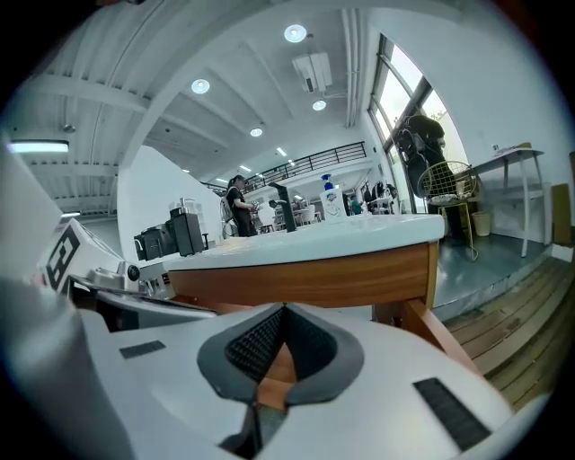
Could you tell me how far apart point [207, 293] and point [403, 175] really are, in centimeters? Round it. 509 centimeters
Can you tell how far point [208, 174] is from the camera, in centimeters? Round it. 747 centimeters
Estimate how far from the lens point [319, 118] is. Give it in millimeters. 5131 millimeters
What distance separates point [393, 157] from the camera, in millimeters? 3447 millimeters
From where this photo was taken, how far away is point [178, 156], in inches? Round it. 219 inches
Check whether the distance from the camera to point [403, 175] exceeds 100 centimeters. yes
